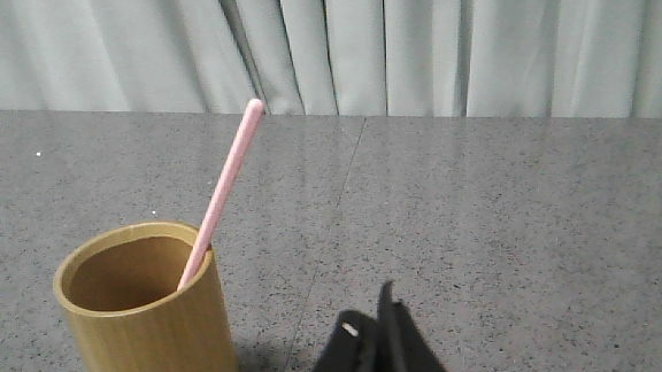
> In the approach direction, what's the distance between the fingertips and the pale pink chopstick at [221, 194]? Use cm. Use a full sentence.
Projected onto the approach axis, the distance from the fingertips to the pale pink chopstick at [221, 194] comes to 18.5 centimetres.
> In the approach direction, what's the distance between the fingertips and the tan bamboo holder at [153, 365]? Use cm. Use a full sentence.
Projected onto the approach axis, the distance from the fingertips to the tan bamboo holder at [153, 365] comes to 14.6 centimetres.
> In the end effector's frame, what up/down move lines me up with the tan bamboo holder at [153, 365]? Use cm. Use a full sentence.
The up/down offset of the tan bamboo holder at [153, 365] from the tool axis, in the gripper frame, is 11.4 centimetres down.
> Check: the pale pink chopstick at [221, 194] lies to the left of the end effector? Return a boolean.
True
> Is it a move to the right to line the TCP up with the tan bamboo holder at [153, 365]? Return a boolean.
False
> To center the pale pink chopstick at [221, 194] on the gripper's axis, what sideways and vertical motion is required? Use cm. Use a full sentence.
The alignment correction needed for the pale pink chopstick at [221, 194] in the gripper's frame is 8.1 centimetres left and 3.4 centimetres down.
